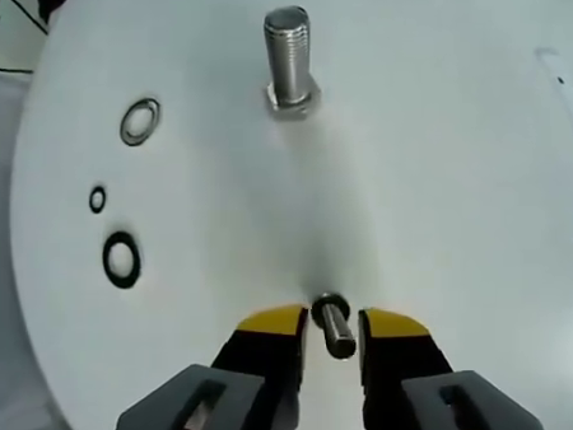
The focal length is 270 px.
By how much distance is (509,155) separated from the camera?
13.6 centimetres

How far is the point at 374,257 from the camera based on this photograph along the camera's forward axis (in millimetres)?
137

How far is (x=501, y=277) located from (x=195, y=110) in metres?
0.222

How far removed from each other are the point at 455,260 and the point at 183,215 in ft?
0.517

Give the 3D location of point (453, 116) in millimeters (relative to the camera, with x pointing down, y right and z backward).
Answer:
(-63, 107, -142)

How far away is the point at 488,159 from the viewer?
137mm

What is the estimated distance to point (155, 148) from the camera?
15.5 centimetres

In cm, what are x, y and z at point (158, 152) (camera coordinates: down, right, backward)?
(-3.8, -8.2, -15.4)

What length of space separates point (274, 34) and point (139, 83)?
13.2cm

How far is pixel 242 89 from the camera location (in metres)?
0.155

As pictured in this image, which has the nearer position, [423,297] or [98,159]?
[423,297]

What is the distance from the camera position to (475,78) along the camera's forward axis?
0.145 metres

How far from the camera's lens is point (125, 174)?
15.5 centimetres

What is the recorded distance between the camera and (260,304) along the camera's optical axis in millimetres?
139

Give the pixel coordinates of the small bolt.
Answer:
(334,330)

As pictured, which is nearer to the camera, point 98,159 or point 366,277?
point 366,277

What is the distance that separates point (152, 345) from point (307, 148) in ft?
0.504
